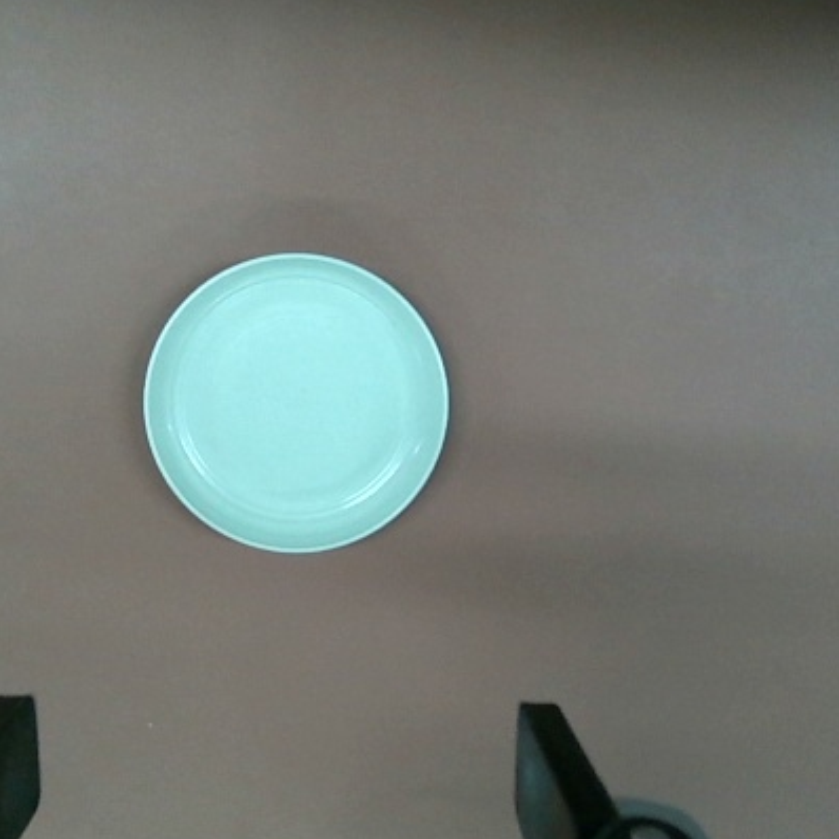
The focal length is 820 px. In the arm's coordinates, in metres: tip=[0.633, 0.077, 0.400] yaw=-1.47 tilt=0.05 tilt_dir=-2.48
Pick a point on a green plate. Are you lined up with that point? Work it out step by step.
Green plate: at (296, 405)
Where the gripper would land: (302, 420)
Offset right in the image ≈ -0.004 m
Offset up in the image ≈ 0.010 m
Image right, in the arm's axes = (cos(yaw), sin(yaw)) = (cos(-1.47), sin(-1.47)) = (0.101, -0.995)
Image up, in the arm's axes = (-sin(yaw), cos(yaw)) = (0.995, 0.101)
Move = offset right * image right + offset up * image up = -0.004 * (0.101, -0.995) + 0.010 * (0.995, 0.101) = (0.010, 0.005) m
New position = tip + move = (0.633, 0.077) + (0.010, 0.005) = (0.643, 0.082) m
Distance to move = sqrt(0.010^2 + 0.005^2) = 0.011 m
Lined up (within 0.02 m)? 0.011 < 0.02, so yes
